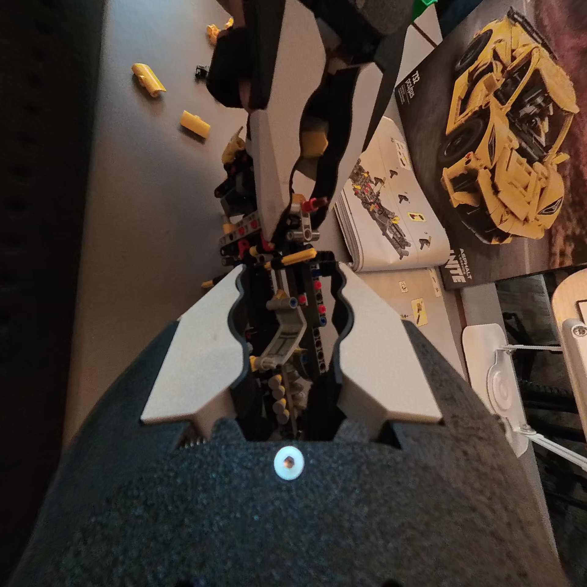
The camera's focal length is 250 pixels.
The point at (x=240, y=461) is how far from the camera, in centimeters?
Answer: 5.0
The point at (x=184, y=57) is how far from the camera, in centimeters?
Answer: 24.2
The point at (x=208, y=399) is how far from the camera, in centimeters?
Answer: 6.5
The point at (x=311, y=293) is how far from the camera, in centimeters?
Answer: 15.7
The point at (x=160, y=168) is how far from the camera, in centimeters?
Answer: 20.8
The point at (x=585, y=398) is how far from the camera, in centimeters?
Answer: 28.3
